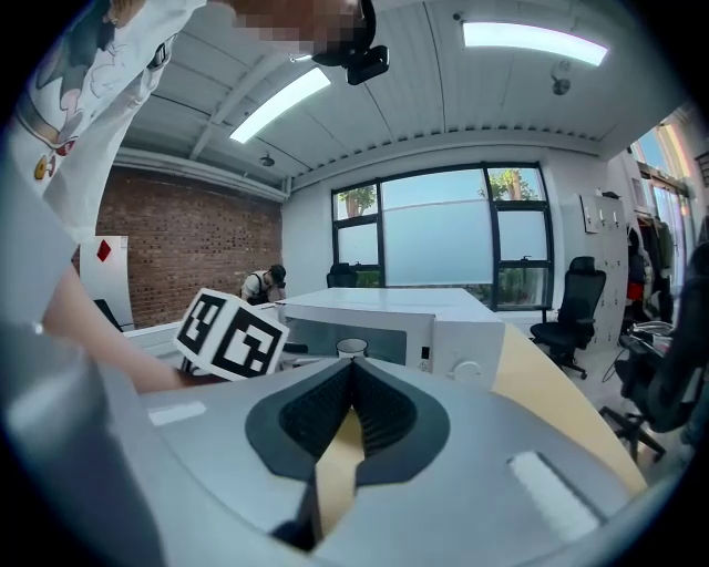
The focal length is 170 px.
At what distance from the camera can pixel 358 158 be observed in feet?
7.36

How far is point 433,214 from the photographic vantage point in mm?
2205

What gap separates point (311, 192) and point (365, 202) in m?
1.09

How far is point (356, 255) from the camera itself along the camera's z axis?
286.2cm

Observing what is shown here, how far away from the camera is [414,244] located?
2.38m

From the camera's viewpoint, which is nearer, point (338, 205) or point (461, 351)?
point (461, 351)

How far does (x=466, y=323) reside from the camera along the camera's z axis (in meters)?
0.20

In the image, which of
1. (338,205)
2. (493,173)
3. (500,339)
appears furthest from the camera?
(338,205)

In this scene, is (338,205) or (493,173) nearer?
(493,173)

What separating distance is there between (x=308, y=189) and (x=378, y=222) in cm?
154.9

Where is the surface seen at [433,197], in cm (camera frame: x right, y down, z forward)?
(114.7, -121.2, 216.4)

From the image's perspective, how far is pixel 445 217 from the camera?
213.5cm

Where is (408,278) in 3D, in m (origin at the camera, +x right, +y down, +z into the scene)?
(0.811, -0.033, 2.482)

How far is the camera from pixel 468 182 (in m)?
1.91

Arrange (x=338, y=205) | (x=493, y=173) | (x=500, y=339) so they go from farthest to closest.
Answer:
1. (x=338, y=205)
2. (x=493, y=173)
3. (x=500, y=339)

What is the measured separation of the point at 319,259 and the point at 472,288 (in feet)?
8.36

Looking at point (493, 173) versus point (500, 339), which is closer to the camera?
point (500, 339)

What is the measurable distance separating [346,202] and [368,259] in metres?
1.12

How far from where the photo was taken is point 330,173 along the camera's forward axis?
253.1cm

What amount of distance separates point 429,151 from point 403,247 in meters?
1.43

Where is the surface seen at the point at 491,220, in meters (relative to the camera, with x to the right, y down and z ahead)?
(1.873, -0.822, 1.854)

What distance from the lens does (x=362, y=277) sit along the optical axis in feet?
9.28

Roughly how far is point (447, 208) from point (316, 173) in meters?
2.27
